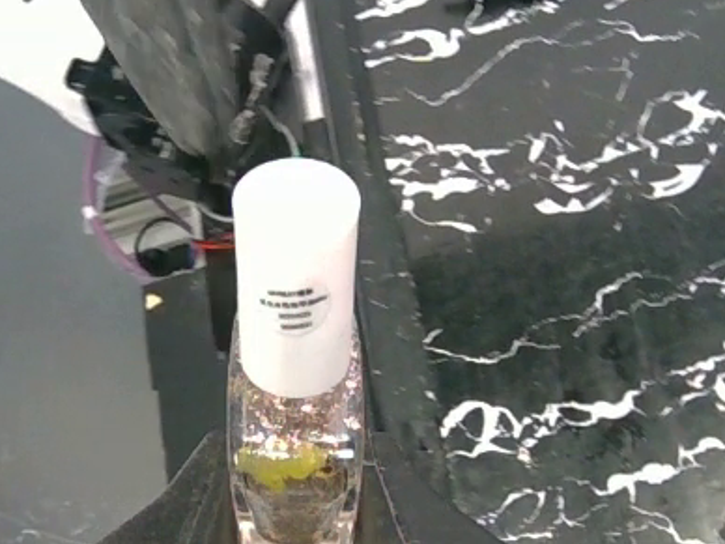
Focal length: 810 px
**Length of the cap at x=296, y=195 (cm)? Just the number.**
3.3

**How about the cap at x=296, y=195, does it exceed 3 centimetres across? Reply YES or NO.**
NO

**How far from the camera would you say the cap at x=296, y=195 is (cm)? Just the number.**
9.7

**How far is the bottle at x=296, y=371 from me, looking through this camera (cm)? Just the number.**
11.0

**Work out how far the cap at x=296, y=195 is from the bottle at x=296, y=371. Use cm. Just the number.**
2.5

